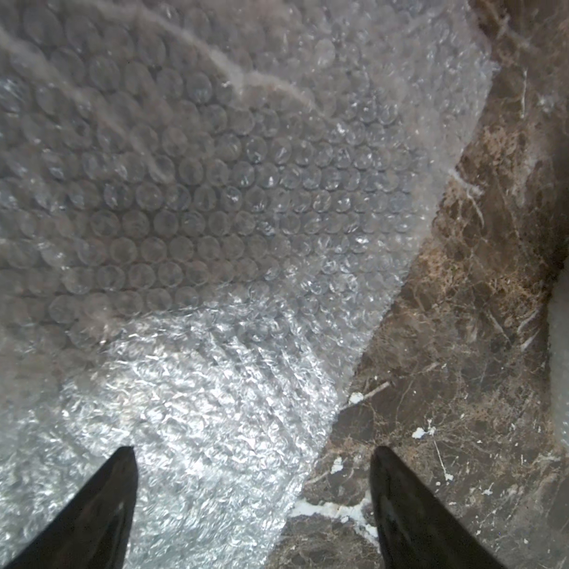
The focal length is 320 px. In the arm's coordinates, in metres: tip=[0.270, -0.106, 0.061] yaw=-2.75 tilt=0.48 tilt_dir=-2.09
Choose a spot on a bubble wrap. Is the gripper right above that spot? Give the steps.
Bubble wrap: pixel (119, 206)
Going straight down, the gripper lands at: (207, 383)
Gap right in the image ~ -0.032 m
Gap up in the image ~ 0.072 m
Image right, in the arm's axes = (cos(yaw), sin(yaw)) = (cos(-2.75), sin(-2.75)) = (-0.924, -0.382)
Image up, in the arm's axes = (-sin(yaw), cos(yaw)) = (0.382, -0.924)
Move = gap right * image right + gap up * image up = -0.032 * (-0.924, -0.382) + 0.072 * (0.382, -0.924) = (0.057, -0.054) m
Goal = tip + move = (0.270, -0.106) + (0.057, -0.054) = (0.327, -0.160) m
Distance to move = sqrt(0.057**2 + (-0.054)**2) = 0.079 m
Lined up (within 0.02 m)? 0.079 >= 0.02, so no
